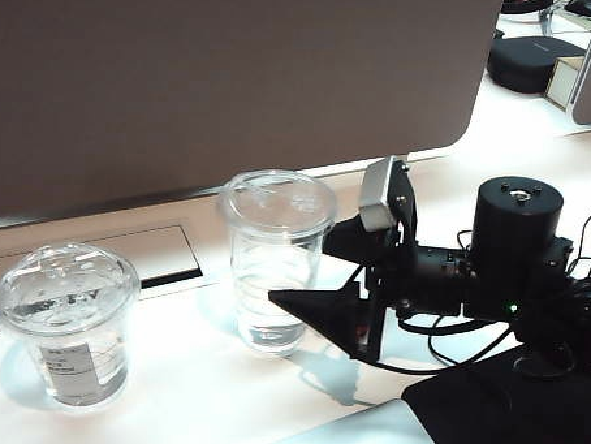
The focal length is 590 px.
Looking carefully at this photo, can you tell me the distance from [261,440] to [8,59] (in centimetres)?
39.6

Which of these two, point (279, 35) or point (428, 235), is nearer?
point (279, 35)

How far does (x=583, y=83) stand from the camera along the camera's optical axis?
0.869 meters

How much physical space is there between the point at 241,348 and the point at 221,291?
8.0cm

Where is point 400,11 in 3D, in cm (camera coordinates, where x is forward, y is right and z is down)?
(66.7, 11.8, -23.6)

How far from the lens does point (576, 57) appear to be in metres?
1.039

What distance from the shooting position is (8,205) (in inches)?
25.19

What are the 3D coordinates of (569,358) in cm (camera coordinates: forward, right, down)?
(41.4, 20.0, 10.0)

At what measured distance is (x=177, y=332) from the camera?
0.550 m

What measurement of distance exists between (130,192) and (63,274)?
0.247 metres

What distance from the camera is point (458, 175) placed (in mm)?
814

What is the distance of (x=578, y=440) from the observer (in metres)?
0.462

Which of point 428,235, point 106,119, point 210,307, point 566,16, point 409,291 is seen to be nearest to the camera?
point 409,291

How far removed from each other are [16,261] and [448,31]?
54.2 cm

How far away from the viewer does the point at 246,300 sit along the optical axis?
503 mm

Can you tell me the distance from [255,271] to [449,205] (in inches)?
14.30

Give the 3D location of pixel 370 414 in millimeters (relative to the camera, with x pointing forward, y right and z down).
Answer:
(460, 59, 153)

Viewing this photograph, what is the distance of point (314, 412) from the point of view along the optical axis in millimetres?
484

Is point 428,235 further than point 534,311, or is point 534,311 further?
point 428,235

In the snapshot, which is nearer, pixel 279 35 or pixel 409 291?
pixel 409 291

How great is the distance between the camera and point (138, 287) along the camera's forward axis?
1.501ft

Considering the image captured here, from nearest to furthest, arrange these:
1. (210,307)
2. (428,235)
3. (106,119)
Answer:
(210,307), (106,119), (428,235)

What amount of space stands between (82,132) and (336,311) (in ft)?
1.097
